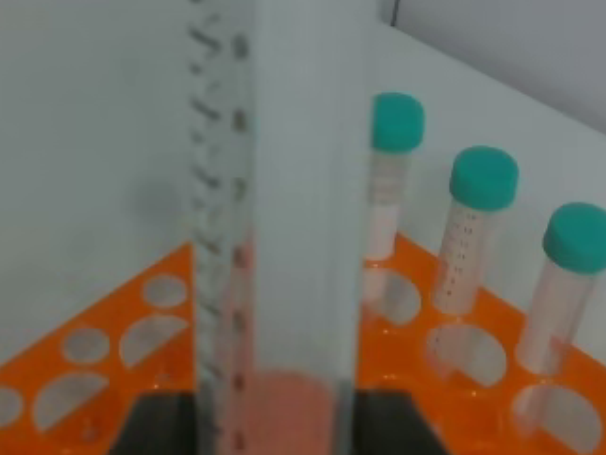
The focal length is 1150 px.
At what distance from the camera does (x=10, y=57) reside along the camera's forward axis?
0.583 meters

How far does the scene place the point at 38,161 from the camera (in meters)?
0.529

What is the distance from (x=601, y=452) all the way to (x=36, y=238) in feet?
0.811

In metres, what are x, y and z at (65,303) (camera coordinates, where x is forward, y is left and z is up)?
(0.469, 0.097, -0.031)

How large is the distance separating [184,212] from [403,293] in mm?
112

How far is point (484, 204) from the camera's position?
1.302ft

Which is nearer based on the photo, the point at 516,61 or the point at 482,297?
the point at 482,297

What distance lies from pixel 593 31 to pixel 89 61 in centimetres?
25.2

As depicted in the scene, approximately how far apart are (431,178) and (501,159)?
14.4 cm

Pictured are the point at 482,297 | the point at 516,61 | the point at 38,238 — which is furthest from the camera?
the point at 516,61

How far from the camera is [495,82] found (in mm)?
613

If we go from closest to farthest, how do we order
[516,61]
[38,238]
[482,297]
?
1. [482,297]
2. [38,238]
3. [516,61]

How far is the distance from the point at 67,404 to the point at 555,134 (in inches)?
11.39

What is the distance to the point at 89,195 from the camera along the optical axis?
0.516m

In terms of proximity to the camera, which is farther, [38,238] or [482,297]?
[38,238]

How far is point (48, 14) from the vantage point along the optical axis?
614 millimetres

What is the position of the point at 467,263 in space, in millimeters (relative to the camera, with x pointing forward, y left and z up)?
(417, -59, -13)

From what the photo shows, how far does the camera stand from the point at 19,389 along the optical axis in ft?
1.333

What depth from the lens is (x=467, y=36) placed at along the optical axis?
61.7 cm

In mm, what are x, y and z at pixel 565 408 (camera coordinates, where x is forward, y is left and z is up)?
(411, -91, -63)

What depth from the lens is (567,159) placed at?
57.3 centimetres

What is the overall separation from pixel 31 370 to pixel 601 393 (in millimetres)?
198
